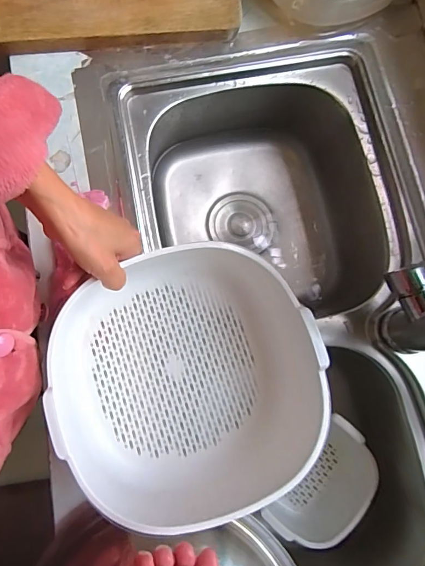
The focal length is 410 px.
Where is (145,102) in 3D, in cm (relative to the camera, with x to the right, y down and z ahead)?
(-9.9, -25.6, 54.9)

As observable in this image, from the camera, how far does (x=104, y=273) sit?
1.192 feet

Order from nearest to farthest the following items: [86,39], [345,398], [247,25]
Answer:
[86,39] < [247,25] < [345,398]

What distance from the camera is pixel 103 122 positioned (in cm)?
52.0

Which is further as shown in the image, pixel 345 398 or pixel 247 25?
pixel 345 398

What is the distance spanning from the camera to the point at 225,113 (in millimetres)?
634

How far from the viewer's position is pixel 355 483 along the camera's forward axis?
0.652 meters

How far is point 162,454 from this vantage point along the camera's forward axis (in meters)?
0.474

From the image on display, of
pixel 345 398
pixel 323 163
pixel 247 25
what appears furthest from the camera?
pixel 323 163

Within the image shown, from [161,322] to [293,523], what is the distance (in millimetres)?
368

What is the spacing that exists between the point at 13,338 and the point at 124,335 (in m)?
0.151

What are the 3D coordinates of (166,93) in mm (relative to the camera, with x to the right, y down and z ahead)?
(-70, -269, 553)

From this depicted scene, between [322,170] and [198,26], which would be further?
[322,170]

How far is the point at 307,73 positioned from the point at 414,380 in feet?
1.391

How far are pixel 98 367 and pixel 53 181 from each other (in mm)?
230

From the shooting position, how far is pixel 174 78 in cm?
54.8

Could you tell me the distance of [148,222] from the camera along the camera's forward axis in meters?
0.532

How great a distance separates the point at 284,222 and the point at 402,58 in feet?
0.911

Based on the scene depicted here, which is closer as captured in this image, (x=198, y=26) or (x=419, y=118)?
(x=198, y=26)

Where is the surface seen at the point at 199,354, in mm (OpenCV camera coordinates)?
(-24, 79, 497)

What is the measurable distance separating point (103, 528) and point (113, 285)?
0.282 m

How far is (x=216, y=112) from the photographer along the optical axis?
62.0cm

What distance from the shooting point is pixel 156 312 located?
48.4 centimetres
